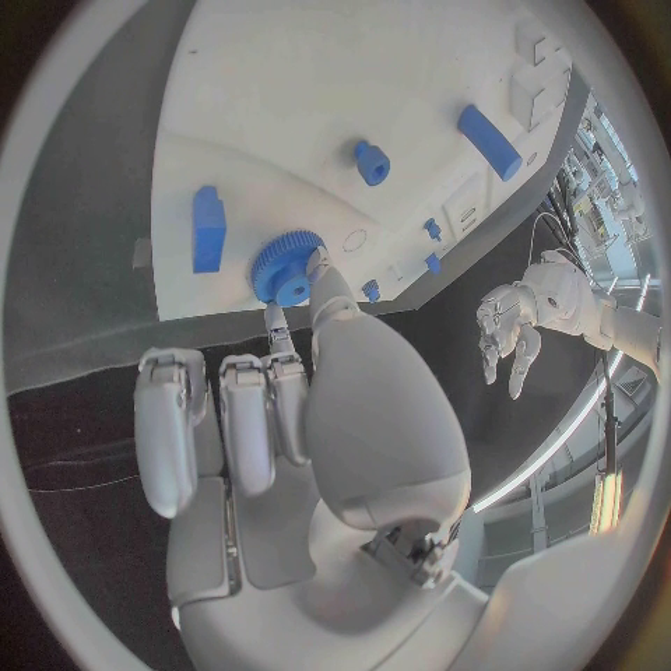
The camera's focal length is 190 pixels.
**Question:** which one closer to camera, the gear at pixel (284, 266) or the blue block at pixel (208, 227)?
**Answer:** blue block

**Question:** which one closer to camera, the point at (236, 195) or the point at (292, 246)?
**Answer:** point at (236, 195)

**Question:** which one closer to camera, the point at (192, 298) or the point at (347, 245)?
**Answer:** point at (192, 298)

